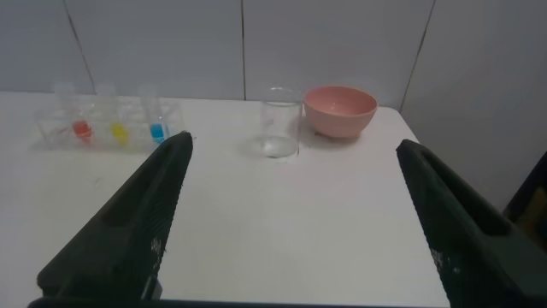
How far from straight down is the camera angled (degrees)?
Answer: about 55 deg
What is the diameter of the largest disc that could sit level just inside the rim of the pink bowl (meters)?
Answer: about 0.143 m
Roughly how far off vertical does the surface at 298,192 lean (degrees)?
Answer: about 90 deg
